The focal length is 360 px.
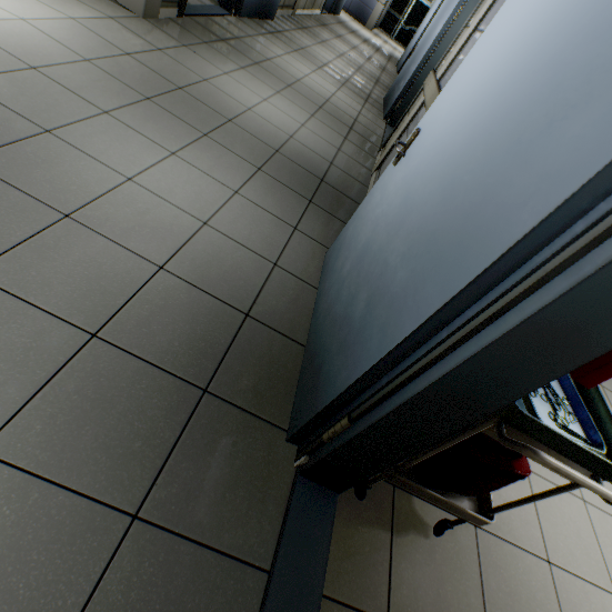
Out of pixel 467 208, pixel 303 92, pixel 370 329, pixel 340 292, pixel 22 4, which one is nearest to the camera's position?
pixel 467 208

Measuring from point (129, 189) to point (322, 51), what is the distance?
7.03m

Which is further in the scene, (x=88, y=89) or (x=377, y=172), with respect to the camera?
(x=377, y=172)

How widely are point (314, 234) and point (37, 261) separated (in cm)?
173

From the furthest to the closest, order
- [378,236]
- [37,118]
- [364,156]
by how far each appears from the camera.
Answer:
[364,156]
[37,118]
[378,236]

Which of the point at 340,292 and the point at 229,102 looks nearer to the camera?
the point at 340,292

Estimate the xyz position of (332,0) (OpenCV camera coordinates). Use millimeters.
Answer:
(891, -9959, 11171)

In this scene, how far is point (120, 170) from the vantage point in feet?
7.12

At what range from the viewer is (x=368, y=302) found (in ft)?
4.61

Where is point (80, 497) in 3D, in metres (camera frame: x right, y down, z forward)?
(-0.70, 0.60, 1.18)

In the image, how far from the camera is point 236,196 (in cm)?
257

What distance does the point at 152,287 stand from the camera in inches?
69.8

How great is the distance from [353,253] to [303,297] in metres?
0.49

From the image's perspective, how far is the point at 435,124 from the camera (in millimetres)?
1619

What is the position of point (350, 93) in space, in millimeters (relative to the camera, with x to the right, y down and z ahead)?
(799, -3759, 6112)

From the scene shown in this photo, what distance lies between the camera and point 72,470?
47.5 inches

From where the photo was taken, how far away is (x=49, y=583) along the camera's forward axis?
104 cm

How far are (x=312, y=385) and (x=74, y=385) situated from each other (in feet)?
2.96

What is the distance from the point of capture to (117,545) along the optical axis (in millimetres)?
1146

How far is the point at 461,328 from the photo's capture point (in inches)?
36.2

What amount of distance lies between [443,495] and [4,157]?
104 inches

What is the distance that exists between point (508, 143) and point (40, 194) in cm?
206

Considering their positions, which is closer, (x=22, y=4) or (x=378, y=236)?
(x=378, y=236)
